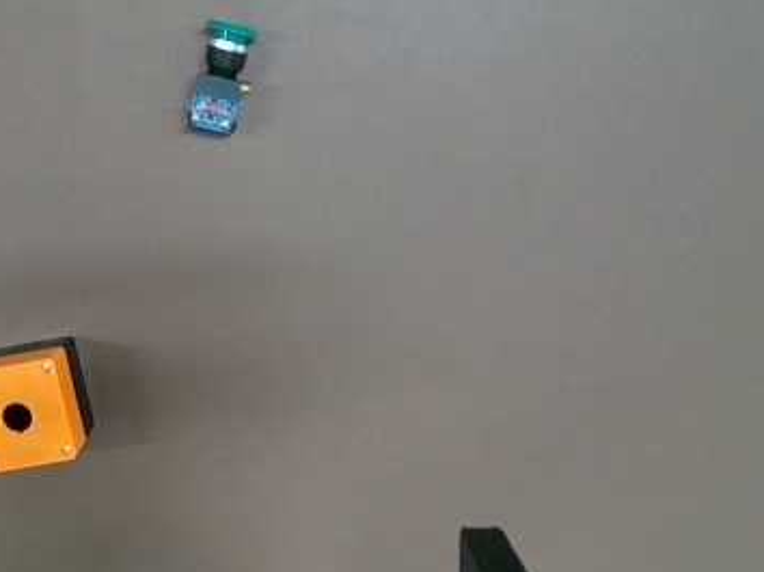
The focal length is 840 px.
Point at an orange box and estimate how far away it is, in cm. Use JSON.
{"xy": [22, 393], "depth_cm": 60.0}
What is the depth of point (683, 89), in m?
0.617
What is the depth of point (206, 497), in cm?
67.8
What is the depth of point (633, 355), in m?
0.651
